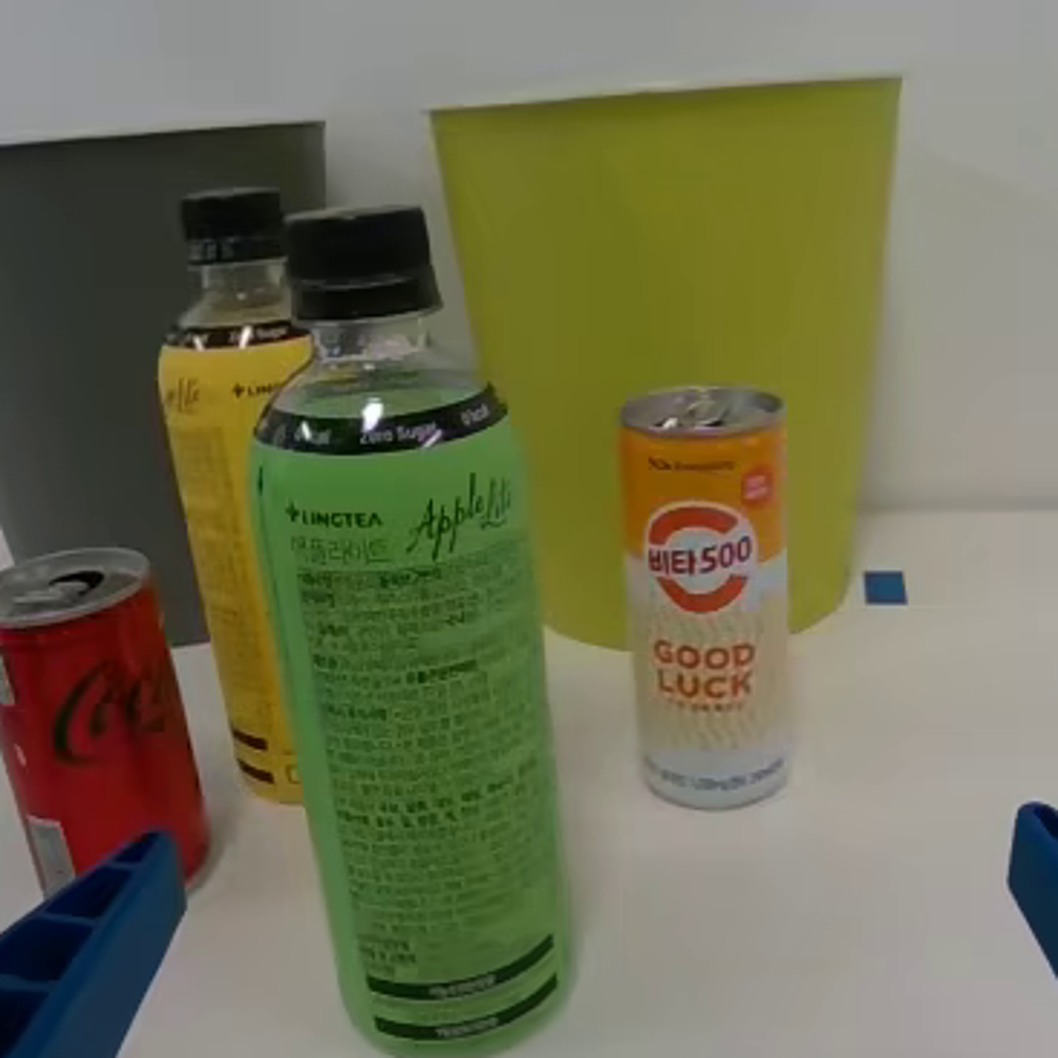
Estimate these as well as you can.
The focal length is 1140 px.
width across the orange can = 0.05 metres
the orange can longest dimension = 0.14 metres
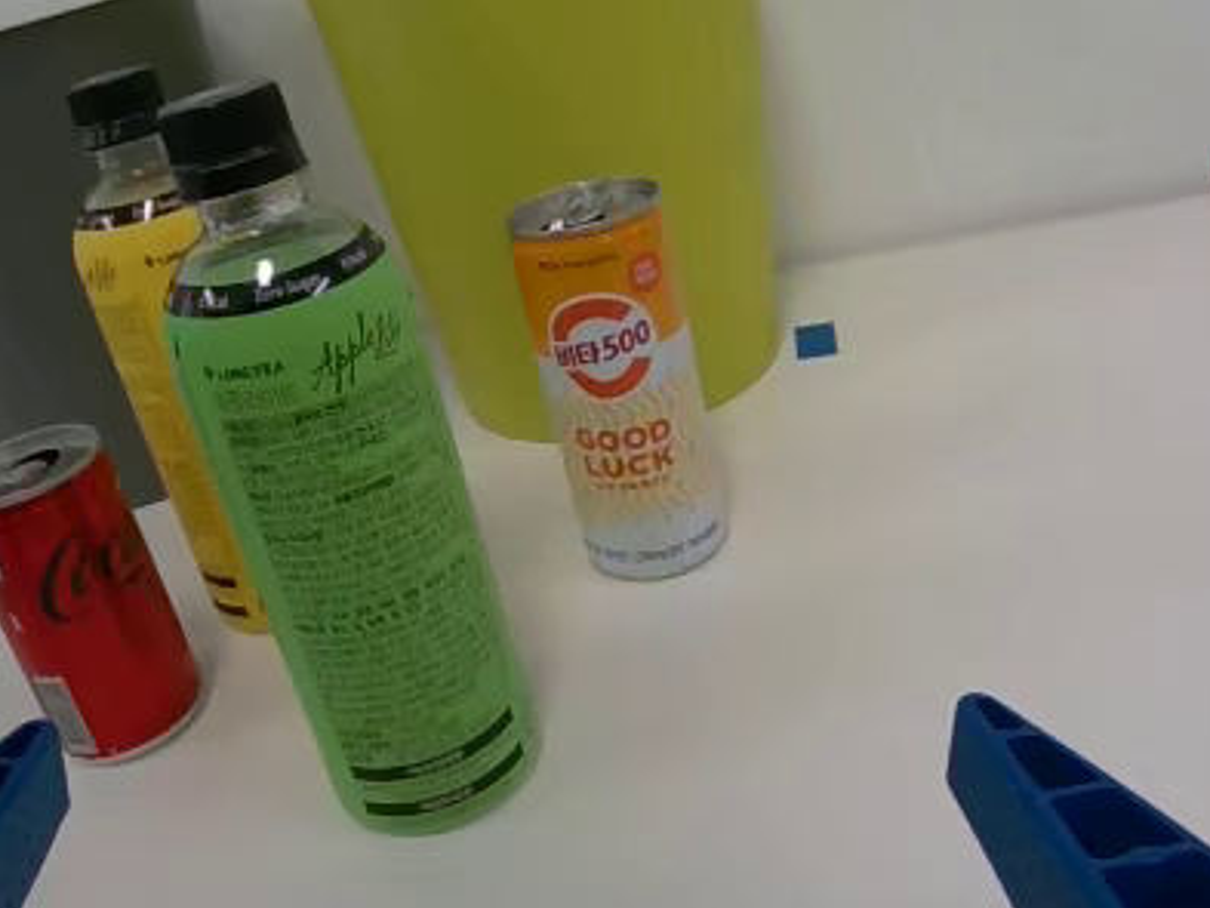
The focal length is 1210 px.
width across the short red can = 0.05 metres
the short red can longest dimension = 0.11 metres
